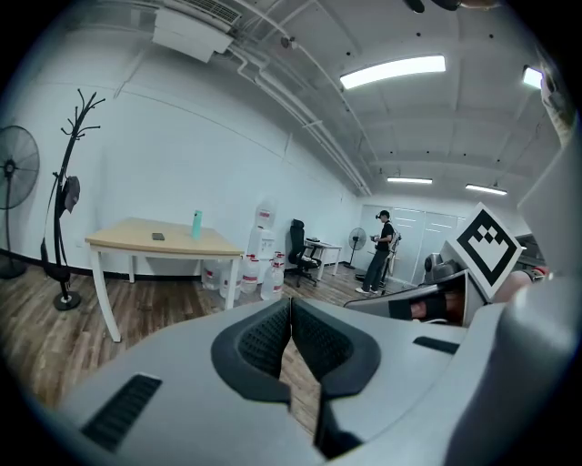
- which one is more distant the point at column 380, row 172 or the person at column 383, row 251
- I'd go with the point at column 380, row 172.
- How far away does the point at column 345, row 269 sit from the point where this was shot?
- The camera is 16.5 feet from the point at column 345, row 269.
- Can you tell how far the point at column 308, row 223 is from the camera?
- Approximately 11.9 feet.
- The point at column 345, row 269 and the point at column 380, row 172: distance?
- The distance is about 12.5 feet.
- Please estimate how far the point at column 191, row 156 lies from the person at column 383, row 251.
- Roughly 13.7 feet.
